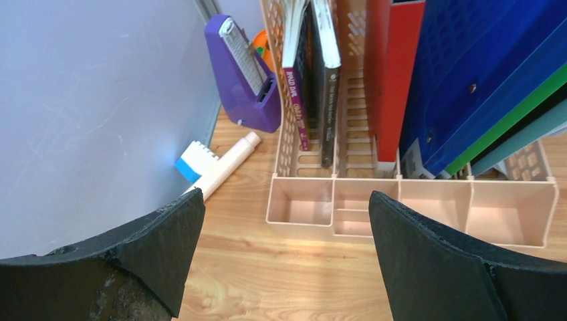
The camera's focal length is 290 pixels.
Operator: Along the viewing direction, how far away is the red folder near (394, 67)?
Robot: 0.220 meters
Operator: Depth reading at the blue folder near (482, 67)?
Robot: 0.247 meters
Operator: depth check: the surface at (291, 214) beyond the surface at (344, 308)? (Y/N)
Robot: Y
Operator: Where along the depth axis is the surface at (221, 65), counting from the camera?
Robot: 0.436 meters
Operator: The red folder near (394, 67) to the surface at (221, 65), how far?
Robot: 0.292 meters
